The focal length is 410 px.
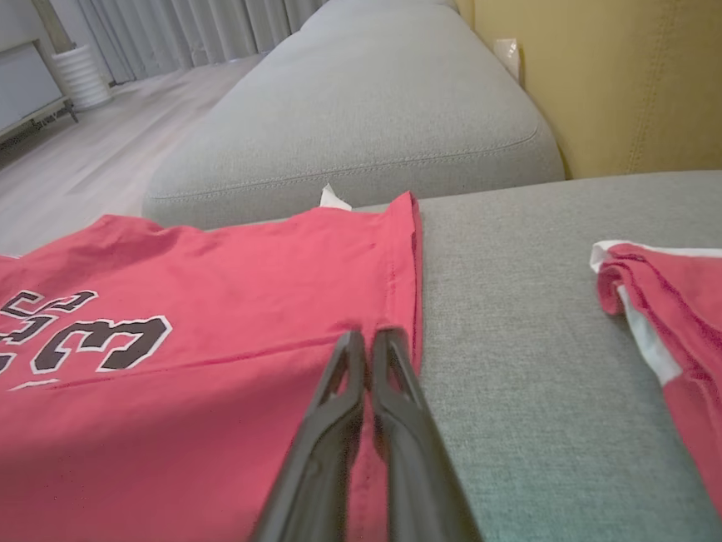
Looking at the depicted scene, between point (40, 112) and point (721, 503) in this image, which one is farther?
point (40, 112)

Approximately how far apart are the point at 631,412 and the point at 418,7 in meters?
1.301

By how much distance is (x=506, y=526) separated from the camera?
0.124 metres

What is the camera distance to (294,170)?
1.656 ft

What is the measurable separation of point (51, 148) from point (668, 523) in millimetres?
2920

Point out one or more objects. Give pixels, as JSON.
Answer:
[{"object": "small white tag", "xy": [332, 199]}]

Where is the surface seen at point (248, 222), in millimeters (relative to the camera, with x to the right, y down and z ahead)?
(-140, -59, 516)

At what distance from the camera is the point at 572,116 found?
0.494 meters

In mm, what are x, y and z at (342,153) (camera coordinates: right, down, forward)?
(-22, -139, 502)

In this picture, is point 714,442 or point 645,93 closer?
point 714,442

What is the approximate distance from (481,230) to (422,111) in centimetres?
30.8

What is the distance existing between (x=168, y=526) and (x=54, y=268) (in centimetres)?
23.9

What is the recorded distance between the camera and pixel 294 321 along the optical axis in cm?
21.3

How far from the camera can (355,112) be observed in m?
0.551

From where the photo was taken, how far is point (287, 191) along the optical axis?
503 mm

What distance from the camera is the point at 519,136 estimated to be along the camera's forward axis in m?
0.483

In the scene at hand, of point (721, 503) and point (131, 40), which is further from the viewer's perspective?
point (131, 40)

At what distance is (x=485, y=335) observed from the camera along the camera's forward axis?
188mm
